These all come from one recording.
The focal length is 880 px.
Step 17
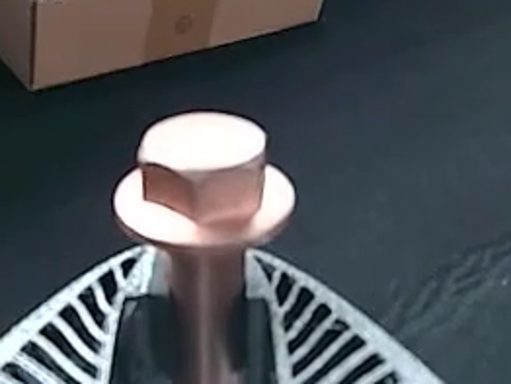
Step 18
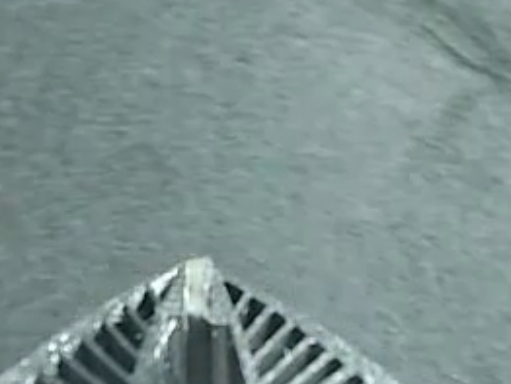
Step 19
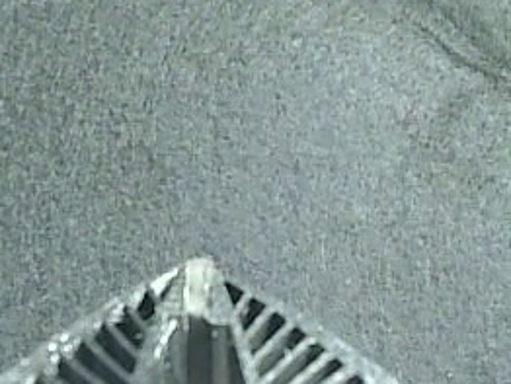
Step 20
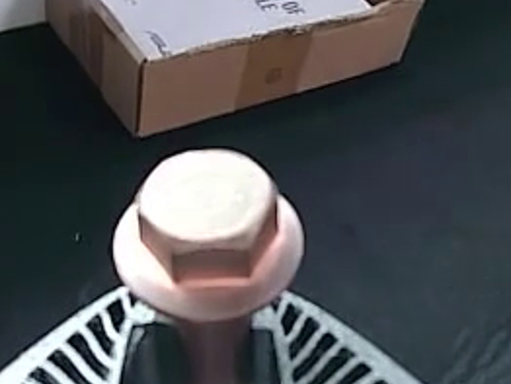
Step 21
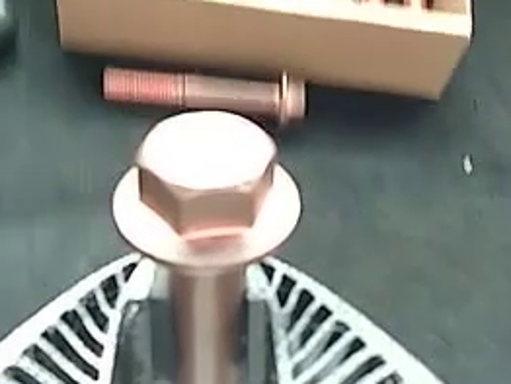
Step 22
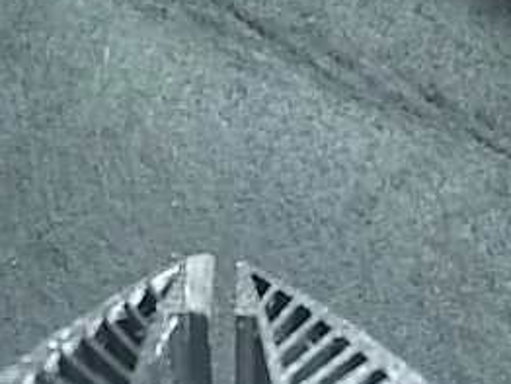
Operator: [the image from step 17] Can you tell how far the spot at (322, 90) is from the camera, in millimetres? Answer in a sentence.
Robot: The spot at (322, 90) has a depth from the camera of 486 millimetres.
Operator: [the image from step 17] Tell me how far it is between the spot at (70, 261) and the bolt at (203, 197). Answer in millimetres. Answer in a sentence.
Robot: The distance from the spot at (70, 261) to the bolt at (203, 197) is 241 millimetres.
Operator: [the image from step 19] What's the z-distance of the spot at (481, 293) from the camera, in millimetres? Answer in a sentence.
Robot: The picture puts the spot at (481, 293) at a depth of 178 millimetres.
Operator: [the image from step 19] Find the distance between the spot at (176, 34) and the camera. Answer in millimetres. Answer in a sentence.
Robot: The distance between the lens and the spot at (176, 34) is 190 millimetres.
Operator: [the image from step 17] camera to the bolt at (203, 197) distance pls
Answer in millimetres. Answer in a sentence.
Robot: From where the picture was taken, the bolt at (203, 197) is about 115 millimetres away.
